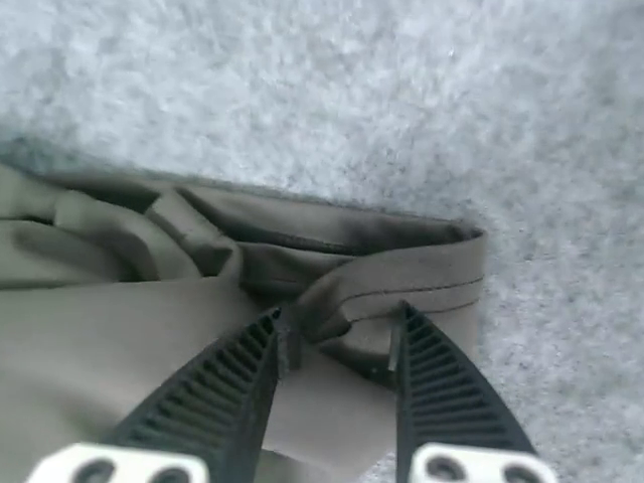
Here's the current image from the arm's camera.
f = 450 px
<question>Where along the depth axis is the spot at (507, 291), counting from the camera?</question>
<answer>5.9 inches</answer>
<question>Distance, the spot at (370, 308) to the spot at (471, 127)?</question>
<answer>2.3 inches</answer>
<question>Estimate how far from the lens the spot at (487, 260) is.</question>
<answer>5.7 inches</answer>
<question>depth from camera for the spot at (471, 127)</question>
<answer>5.1 inches</answer>
